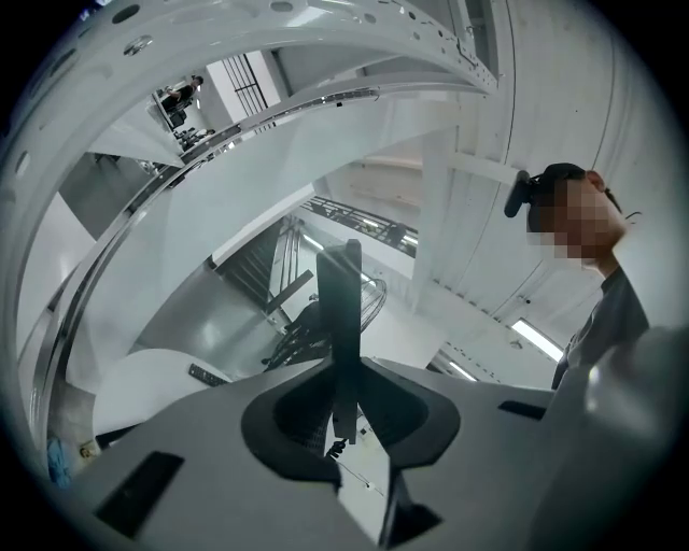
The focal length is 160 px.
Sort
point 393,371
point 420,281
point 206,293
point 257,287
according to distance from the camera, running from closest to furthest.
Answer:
point 393,371
point 206,293
point 420,281
point 257,287

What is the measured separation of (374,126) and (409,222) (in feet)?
12.165

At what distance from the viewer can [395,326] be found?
337.1 centimetres

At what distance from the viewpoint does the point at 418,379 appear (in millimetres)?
70

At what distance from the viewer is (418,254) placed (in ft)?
7.368

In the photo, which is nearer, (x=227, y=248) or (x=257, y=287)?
(x=227, y=248)

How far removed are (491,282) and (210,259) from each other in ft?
13.008

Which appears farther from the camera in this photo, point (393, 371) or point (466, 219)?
point (466, 219)

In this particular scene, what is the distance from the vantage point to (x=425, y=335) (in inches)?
124.71

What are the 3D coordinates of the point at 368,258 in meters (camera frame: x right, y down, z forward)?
(0.532, -0.384, 3.495)

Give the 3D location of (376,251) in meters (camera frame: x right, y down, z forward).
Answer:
(0.654, -0.516, 3.265)

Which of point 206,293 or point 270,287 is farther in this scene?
point 270,287

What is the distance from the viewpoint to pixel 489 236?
1425mm

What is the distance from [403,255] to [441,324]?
1.767 m

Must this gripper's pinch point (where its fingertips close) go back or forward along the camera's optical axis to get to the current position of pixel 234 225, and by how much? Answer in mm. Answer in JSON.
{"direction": "forward", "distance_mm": 333}

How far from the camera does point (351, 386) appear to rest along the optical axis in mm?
99

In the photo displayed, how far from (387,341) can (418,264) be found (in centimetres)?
180.1

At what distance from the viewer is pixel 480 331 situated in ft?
7.673

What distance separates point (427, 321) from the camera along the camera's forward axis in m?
3.304

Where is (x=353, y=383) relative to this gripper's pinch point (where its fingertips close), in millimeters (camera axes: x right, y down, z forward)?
(-2, 20, -11)

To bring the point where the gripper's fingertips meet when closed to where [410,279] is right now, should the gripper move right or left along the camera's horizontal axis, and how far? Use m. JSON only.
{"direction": "right", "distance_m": 1.173}

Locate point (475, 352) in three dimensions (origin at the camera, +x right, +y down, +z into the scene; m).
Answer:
(2.860, 1.665, 2.794)

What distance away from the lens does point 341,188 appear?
5.521m

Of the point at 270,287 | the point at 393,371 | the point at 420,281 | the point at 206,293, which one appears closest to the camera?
the point at 393,371

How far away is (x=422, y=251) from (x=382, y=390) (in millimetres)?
2371

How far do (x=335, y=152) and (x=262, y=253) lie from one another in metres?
3.135

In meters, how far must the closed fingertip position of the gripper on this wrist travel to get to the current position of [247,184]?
0.519
